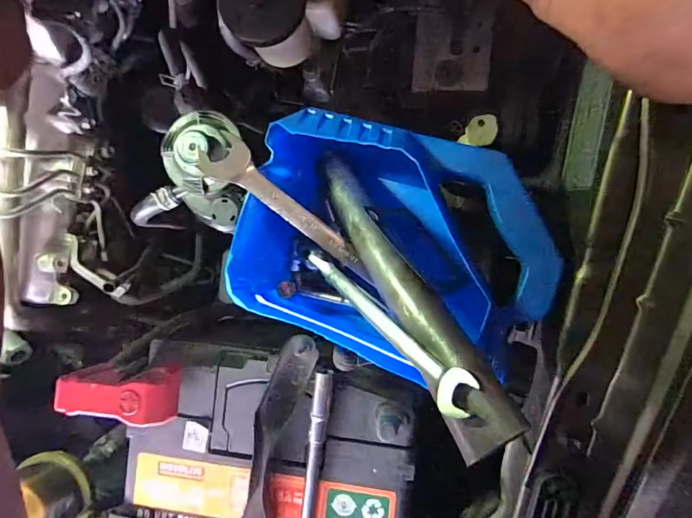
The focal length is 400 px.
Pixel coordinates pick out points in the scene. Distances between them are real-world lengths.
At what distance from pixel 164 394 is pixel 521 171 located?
35.2cm

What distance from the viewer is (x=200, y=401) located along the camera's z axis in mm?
359

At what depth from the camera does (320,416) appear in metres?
0.33

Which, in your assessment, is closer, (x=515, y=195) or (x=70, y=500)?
(x=515, y=195)

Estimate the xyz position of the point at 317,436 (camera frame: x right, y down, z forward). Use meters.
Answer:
(-0.022, 0.146, 0.331)

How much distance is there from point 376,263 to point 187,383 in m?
0.21

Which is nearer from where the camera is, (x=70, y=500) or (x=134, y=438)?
(x=134, y=438)

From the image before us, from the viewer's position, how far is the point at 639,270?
0.22 meters

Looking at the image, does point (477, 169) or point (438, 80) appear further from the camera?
point (438, 80)

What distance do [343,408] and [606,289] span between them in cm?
22.5

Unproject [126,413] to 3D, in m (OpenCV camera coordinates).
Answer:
(-0.170, 0.121, 0.331)

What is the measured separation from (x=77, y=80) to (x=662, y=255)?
1.786 feet

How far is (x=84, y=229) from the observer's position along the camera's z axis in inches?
19.51

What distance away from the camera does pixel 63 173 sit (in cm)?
44.0

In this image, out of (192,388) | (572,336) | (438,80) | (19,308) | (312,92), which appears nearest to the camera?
(572,336)

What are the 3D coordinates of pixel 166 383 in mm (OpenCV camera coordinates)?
(-148, 104, 349)

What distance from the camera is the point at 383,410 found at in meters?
0.33

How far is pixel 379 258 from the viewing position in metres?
0.27

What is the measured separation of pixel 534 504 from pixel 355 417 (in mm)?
146

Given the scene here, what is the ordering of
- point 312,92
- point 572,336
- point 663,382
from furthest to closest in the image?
point 312,92 > point 572,336 > point 663,382

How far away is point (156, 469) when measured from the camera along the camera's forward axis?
367 millimetres

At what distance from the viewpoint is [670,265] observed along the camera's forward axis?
196 mm

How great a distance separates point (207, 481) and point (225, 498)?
0.02 m
